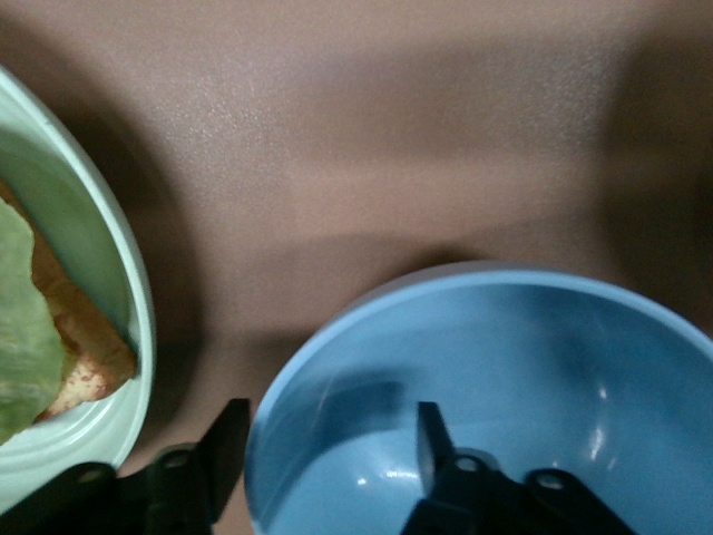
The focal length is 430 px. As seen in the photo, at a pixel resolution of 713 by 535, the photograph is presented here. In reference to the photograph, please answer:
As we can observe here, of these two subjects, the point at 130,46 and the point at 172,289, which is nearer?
the point at 130,46

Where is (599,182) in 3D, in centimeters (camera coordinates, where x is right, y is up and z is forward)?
(7.8, 2.9, 14.0)

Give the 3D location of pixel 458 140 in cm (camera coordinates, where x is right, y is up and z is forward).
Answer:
(3.1, 4.2, 13.8)

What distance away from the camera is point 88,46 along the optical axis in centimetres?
13.2

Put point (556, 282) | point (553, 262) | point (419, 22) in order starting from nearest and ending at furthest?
point (556, 282) < point (419, 22) < point (553, 262)

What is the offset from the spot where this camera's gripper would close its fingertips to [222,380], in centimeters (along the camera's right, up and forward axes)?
(-4.4, 1.9, 0.7)

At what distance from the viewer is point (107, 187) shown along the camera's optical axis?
0.125 metres

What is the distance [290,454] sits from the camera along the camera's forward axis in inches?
5.41

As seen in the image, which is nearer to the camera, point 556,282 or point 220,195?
point 556,282

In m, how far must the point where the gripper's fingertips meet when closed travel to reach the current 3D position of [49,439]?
0.119

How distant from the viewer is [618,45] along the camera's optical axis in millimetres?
127

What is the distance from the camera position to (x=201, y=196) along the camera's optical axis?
0.481 feet

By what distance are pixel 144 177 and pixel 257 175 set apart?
1.53 inches

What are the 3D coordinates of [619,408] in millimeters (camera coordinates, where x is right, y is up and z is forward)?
(85, -45, 140)

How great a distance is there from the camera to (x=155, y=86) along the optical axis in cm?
13.6

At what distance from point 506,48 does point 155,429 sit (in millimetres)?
193

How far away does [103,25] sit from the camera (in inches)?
5.13

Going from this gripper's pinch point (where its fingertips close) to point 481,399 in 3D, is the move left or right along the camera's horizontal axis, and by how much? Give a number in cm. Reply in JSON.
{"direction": "right", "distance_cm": 5.6}

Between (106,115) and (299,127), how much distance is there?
63 millimetres

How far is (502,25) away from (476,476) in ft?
0.415

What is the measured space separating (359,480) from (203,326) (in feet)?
0.267

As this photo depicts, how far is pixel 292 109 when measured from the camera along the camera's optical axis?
0.449 ft

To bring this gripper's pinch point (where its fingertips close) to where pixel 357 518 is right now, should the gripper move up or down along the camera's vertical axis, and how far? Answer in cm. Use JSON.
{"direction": "down", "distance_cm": 2.4}

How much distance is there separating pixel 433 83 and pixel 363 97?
0.022 metres

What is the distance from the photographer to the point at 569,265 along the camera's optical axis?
15.0cm

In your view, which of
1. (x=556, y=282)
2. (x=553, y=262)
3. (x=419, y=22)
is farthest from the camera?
(x=553, y=262)

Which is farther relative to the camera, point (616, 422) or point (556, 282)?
point (616, 422)
